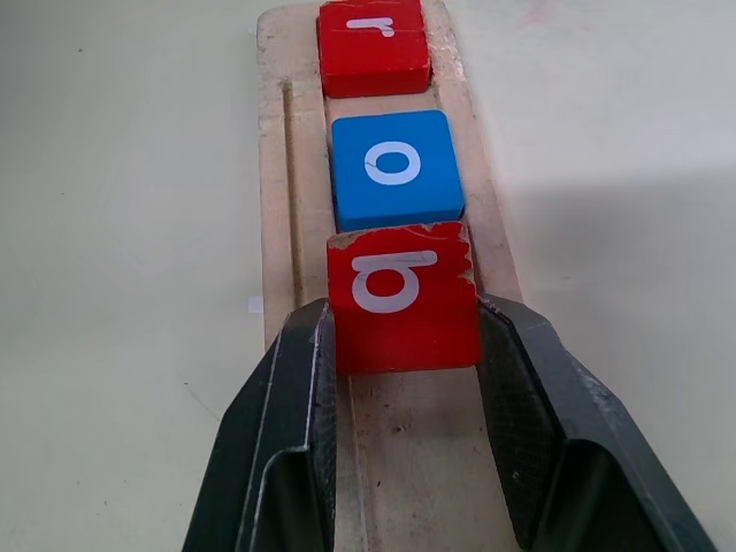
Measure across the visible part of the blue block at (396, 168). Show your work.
True span: about 3.1 cm
Endpoints: (334, 175), (455, 163)
Apparent span = sqrt((455 - 334)^2 + (175 - 163)^2) = 122 px
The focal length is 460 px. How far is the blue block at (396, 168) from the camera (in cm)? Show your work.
Distance from the camera = focal length * true span / apparent span = 460 * 3.1 / 122 = 11.7 cm
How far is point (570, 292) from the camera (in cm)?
11.4
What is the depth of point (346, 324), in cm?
9.5
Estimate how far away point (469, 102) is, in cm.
13.1
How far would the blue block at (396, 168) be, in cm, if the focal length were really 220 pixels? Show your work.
Distance from the camera = focal length * true span / apparent span = 220 * 3.1 / 122 = 5.6 cm
